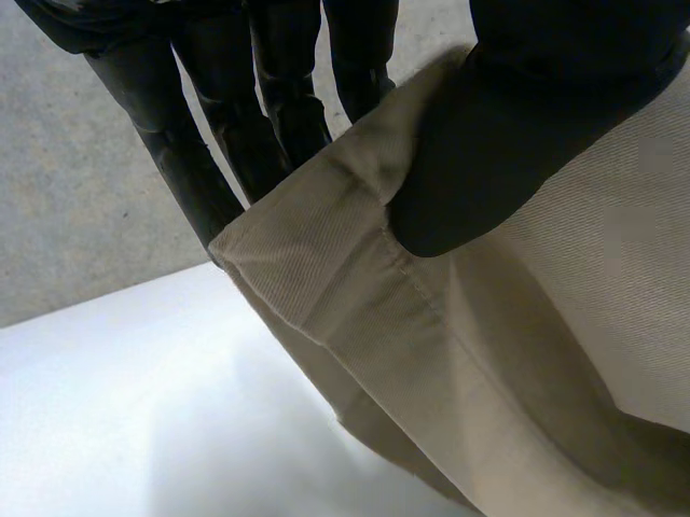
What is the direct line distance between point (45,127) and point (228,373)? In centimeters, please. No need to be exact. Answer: approximately 42 cm
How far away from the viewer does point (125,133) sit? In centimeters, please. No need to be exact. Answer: approximately 56 cm
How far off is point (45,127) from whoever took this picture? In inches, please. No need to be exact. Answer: approximately 20 in
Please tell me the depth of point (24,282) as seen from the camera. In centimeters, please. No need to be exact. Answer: approximately 55 cm
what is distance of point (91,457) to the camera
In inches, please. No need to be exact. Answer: approximately 11 in
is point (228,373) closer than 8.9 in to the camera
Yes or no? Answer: no
